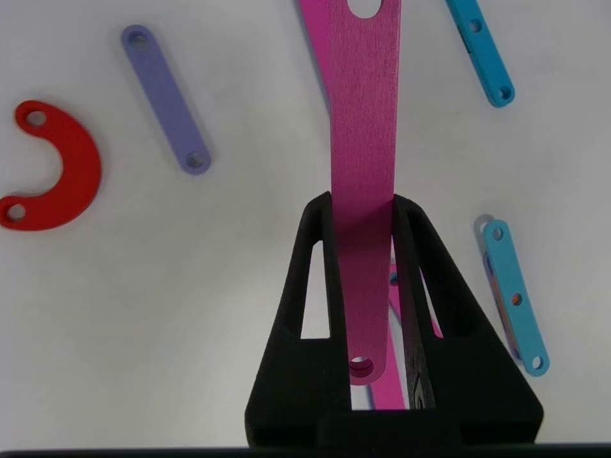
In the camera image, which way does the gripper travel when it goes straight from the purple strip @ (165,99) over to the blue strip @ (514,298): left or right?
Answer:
right
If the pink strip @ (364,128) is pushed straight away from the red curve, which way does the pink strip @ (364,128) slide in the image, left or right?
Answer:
right
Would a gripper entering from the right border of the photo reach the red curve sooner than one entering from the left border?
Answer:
no
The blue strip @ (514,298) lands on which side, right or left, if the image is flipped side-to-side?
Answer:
left
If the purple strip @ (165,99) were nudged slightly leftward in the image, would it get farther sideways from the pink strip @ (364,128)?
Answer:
yes
